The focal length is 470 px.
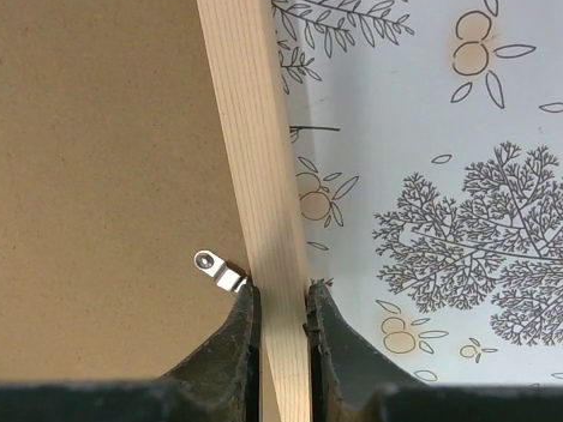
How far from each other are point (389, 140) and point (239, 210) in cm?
4.9

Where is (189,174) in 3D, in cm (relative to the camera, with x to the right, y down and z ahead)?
(-2.8, -1.1, 14.6)

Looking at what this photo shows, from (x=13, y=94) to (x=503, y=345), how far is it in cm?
17.8

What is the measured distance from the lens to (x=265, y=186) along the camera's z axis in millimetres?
134

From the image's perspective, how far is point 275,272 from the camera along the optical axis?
0.462 ft

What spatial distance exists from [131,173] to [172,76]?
0.108 feet

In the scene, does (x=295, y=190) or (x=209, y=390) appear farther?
(x=295, y=190)

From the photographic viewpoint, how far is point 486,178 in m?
0.140

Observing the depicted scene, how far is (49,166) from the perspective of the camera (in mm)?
150

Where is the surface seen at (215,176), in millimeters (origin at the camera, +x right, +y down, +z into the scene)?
(-20, -10, 145)

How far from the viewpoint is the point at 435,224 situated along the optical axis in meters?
0.147

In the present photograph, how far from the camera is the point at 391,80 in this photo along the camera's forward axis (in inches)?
5.25

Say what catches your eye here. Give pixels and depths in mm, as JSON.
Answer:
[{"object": "small bent metal clip", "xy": [217, 270], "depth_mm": 157}]

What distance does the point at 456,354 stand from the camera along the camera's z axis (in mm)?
163

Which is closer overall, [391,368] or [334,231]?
[391,368]

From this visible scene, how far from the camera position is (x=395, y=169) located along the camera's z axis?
0.142 m

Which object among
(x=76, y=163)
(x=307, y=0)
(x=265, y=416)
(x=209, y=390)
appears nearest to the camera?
(x=209, y=390)
